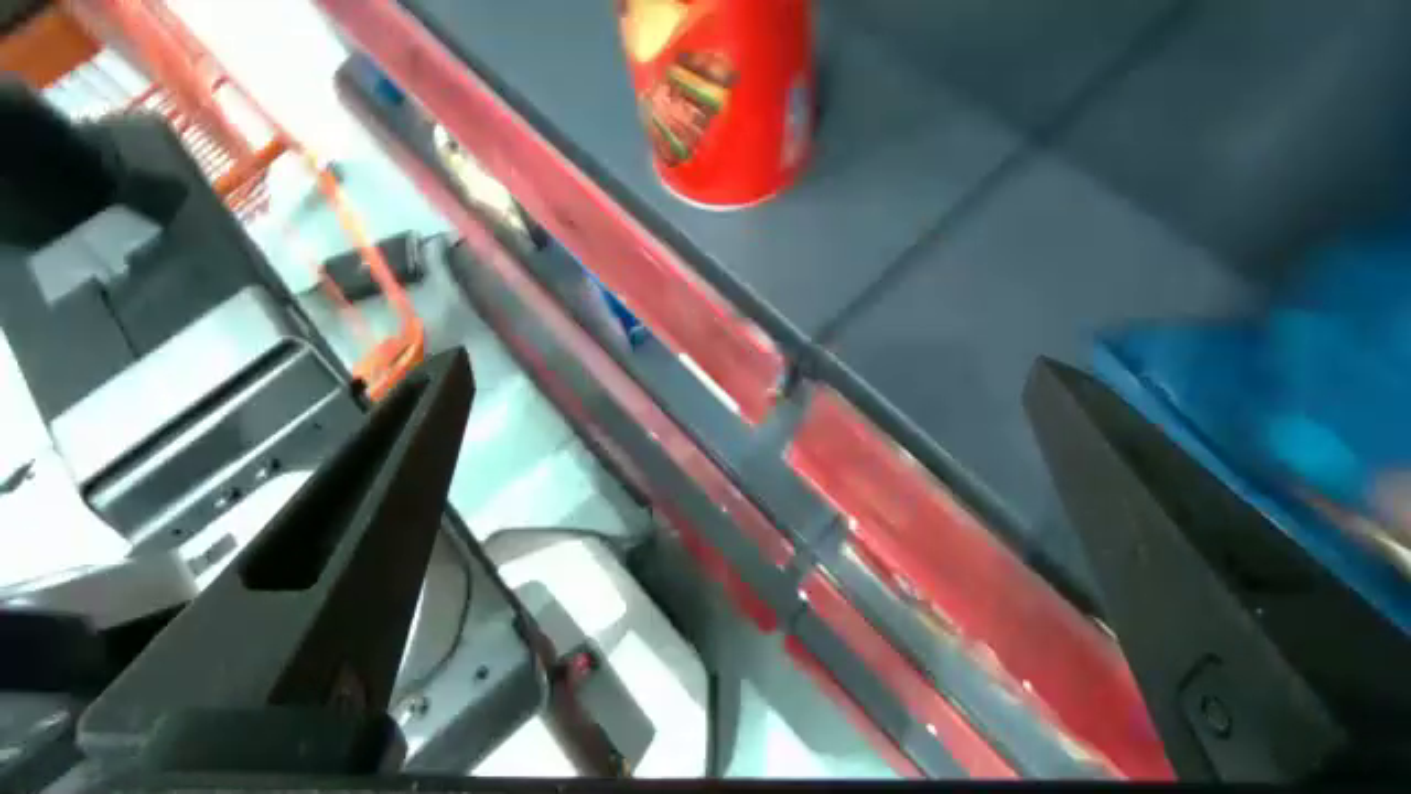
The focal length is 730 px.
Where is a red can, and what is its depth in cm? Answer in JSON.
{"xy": [717, 51], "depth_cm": 22.4}
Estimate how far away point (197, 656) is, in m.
0.07
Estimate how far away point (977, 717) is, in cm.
58.6
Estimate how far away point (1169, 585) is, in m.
0.09
